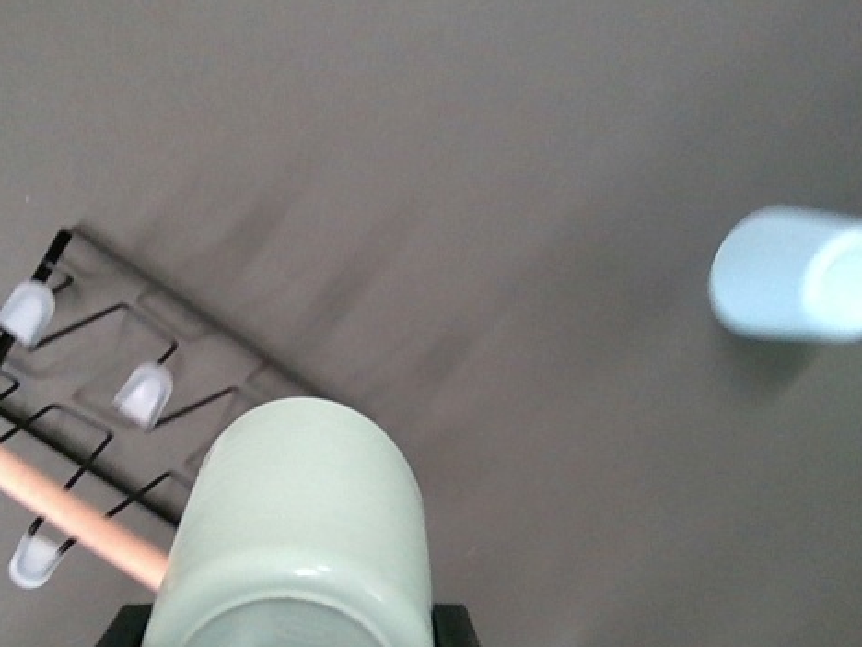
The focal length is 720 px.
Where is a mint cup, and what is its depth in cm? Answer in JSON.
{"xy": [293, 581], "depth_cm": 12.4}
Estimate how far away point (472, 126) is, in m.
0.430
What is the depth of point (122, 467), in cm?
48.0
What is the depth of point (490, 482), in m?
0.481
